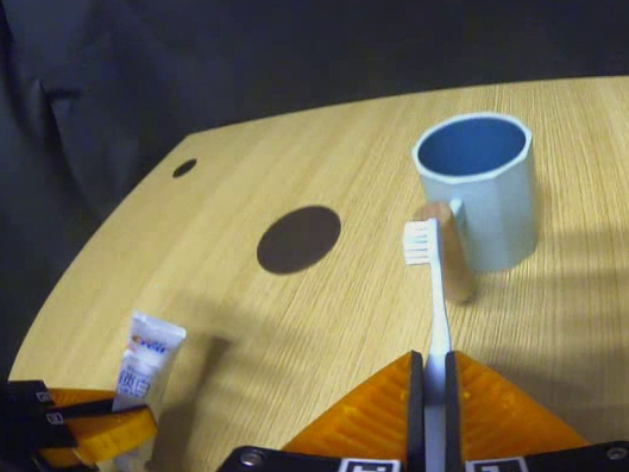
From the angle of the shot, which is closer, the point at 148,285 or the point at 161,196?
the point at 148,285

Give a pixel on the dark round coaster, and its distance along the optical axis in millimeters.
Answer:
(297, 239), 383 millimeters

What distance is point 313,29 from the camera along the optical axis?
45.4 centimetres

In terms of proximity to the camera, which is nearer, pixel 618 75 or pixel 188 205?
pixel 618 75

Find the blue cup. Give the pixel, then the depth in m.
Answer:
[483, 196], 0.211 m

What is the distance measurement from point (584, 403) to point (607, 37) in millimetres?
435

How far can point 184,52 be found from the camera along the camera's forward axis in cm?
58.7

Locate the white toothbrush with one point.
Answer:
[434,291]

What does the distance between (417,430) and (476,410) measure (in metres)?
0.022

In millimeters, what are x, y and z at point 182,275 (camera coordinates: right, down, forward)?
(-157, 54, 430)

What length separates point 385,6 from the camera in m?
0.382

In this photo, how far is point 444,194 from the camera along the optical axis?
0.724 ft

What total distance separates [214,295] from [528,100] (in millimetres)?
443

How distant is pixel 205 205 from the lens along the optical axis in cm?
53.5

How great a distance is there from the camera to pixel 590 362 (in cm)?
17.3

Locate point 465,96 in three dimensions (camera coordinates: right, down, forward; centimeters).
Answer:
(19.2, -20.8, 44.2)

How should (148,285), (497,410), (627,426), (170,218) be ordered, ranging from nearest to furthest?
(497,410) < (627,426) < (148,285) < (170,218)

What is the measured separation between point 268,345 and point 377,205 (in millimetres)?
182

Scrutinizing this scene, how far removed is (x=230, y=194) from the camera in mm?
523

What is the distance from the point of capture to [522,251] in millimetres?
243
